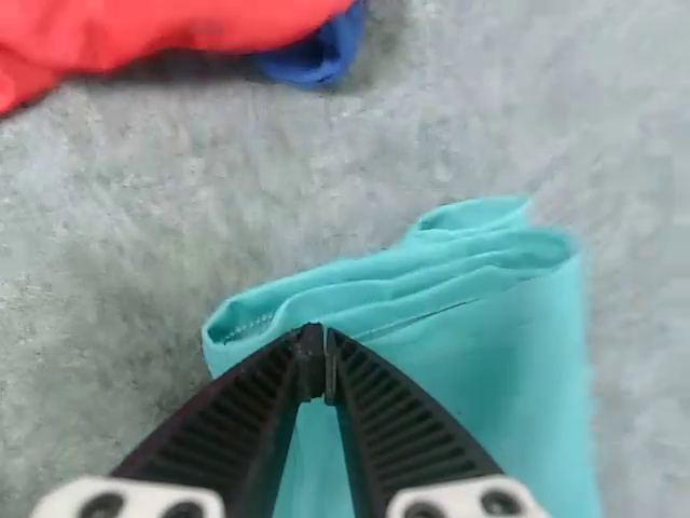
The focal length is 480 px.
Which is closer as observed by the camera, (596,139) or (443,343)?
(443,343)

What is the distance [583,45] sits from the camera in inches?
8.01

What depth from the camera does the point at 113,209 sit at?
0.175 meters

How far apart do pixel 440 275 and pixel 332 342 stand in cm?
6.0

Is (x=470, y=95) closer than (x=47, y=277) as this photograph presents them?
No

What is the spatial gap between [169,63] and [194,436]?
0.140 metres

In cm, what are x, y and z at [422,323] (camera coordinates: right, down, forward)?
(2.3, 2.2, 16.8)

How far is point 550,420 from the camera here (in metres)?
0.180

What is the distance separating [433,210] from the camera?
194 mm

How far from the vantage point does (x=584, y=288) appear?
0.693ft

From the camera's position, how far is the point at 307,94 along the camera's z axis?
0.604 ft

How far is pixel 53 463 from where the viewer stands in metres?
0.175

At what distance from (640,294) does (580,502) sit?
0.092 m

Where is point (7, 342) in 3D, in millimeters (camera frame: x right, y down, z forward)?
(-122, 29, 170)

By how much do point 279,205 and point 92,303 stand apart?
0.076m

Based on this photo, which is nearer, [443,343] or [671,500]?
[443,343]

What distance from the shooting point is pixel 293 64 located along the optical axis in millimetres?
171
